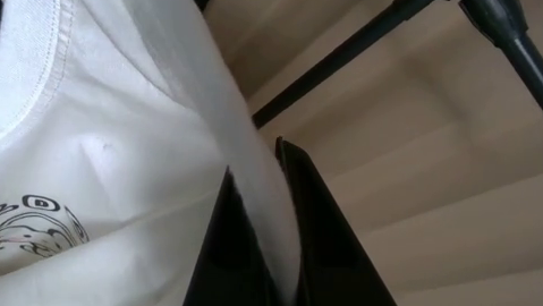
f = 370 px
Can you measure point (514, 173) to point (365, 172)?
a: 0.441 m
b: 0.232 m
b

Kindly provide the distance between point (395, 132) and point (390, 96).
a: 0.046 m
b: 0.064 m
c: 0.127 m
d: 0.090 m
b

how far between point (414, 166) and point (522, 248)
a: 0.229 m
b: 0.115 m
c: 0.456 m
a

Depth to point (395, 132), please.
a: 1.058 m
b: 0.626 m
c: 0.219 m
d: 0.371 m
b

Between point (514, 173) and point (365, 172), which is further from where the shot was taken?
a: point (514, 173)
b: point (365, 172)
b

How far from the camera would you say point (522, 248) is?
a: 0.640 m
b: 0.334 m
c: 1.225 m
a

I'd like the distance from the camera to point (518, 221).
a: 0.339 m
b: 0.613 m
b

